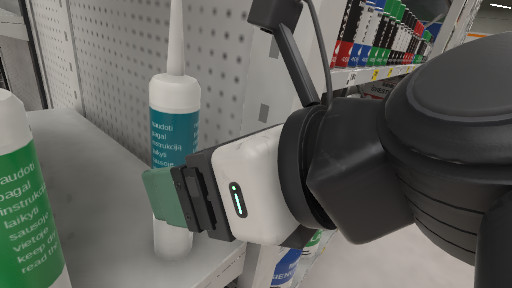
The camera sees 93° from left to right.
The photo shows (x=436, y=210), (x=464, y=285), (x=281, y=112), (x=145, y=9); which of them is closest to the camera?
(x=436, y=210)

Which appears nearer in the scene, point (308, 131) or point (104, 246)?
point (308, 131)

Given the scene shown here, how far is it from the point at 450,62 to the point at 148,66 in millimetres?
443

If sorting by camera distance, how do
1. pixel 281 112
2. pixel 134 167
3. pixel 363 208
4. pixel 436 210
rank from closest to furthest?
pixel 436 210 < pixel 363 208 < pixel 281 112 < pixel 134 167

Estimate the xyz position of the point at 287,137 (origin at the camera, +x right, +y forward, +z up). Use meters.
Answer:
(0.016, 0.121, 0.003)

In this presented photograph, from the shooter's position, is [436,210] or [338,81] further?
[338,81]

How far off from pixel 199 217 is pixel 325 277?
4.787 feet

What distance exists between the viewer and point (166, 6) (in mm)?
361

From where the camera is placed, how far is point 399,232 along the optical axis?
1788mm

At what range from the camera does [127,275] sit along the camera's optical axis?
28.2 cm

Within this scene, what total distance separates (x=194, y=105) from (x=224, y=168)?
0.13m

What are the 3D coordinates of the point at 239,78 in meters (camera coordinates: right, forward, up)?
(-0.021, 0.311, 0.083)

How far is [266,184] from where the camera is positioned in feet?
0.37

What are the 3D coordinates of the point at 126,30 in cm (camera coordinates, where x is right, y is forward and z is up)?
(-23.5, 44.4, 20.6)

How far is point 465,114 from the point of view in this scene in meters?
0.07

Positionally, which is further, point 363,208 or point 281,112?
point 281,112

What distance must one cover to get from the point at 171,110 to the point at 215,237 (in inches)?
5.02

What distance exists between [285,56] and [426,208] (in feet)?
0.34

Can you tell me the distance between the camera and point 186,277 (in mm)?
290

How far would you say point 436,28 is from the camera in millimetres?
2006

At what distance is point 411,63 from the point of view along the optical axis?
146.7 centimetres

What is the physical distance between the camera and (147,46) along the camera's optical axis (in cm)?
41.7

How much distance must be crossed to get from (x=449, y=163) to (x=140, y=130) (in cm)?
52.8
